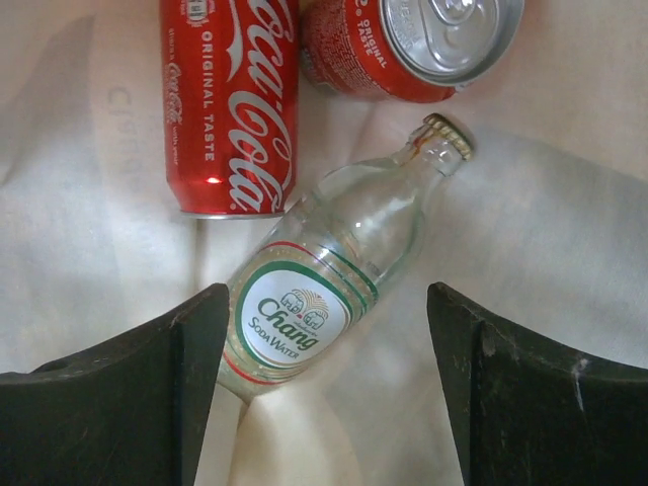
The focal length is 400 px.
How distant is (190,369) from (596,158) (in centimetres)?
29.1

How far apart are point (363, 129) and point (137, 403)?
0.182 metres

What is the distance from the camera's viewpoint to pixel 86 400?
0.208ft

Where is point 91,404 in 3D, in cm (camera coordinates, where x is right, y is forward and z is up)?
(-3.9, 6.5, -2.6)

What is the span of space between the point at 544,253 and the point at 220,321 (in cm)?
22.6

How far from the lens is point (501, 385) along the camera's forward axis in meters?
0.087

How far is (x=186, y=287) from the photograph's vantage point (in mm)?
226

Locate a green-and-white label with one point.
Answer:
(324, 273)

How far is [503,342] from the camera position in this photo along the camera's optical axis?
0.294 feet

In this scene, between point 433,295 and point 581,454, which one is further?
point 433,295

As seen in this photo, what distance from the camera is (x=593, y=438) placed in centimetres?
5.9

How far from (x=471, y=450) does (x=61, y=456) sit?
0.094m

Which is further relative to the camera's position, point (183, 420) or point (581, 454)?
point (183, 420)

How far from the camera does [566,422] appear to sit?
0.064 metres

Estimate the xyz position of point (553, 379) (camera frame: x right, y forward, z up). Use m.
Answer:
(0.038, 0.067, -0.022)

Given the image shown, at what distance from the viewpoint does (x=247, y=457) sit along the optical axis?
23.8cm

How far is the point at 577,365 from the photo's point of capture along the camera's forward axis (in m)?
0.074

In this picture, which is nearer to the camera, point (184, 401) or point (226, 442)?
point (184, 401)
